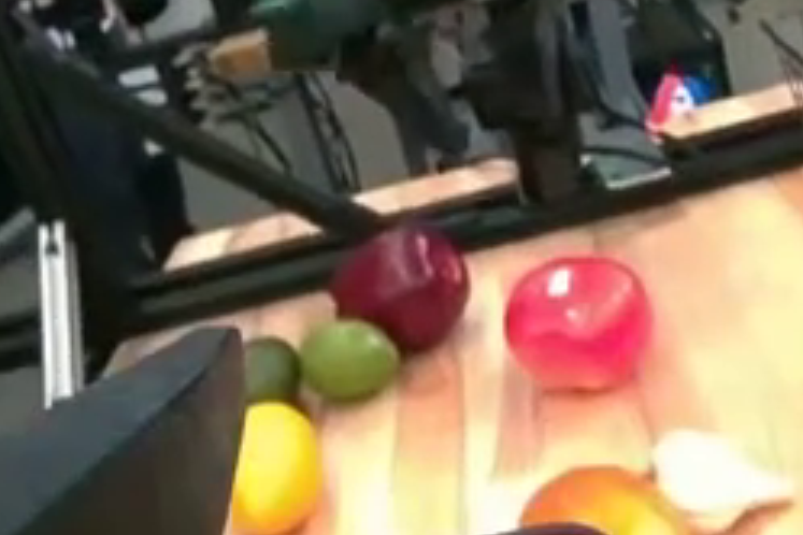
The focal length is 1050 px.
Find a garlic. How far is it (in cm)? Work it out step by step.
Location: (714, 481)
Edge pixels: (681, 430), (746, 514)
Span in the image = sqrt((746 - 681)^2 + (514 - 430)^2) = 106 px
Physical span: about 4.4 cm
Depth = focal length * physical span / span in the image = 1050 * 4.4 / 106 = 43.6 cm
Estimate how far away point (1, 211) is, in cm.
373.4
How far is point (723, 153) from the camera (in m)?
0.806
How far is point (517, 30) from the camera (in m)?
0.572
